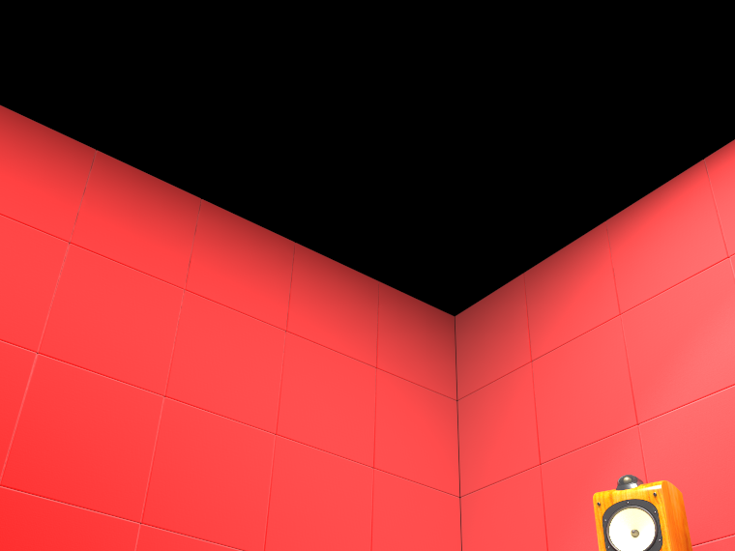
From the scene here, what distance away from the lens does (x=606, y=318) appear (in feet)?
11.9

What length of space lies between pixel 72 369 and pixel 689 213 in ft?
8.08

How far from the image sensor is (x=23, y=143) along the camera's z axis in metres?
3.38

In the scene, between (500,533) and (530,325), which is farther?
(530,325)

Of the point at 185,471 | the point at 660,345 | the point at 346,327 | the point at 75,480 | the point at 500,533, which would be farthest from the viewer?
the point at 346,327

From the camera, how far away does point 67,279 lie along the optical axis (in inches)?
127

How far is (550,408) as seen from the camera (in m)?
3.69

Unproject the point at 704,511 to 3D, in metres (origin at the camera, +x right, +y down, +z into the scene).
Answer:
(1.13, 0.80, 2.91)

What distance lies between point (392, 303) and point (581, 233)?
3.17ft

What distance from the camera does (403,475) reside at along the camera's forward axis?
379 centimetres

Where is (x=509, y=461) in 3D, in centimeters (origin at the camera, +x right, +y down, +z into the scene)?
(62, 82, 377)

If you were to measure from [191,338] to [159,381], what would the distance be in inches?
9.9

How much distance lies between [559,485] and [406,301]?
1269mm

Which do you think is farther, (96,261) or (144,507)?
(96,261)

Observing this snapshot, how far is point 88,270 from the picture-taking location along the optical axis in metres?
3.29

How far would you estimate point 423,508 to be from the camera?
3.77m

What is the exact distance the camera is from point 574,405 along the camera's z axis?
3582 mm

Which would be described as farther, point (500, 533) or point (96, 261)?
point (500, 533)

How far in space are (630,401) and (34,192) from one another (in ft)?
8.05

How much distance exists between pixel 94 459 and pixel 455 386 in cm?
193

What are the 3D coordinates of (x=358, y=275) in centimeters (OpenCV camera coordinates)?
(-5, 0, 422)

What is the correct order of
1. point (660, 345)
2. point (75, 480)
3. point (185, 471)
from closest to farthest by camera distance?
1. point (75, 480)
2. point (185, 471)
3. point (660, 345)

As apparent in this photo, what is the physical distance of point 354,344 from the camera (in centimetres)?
398
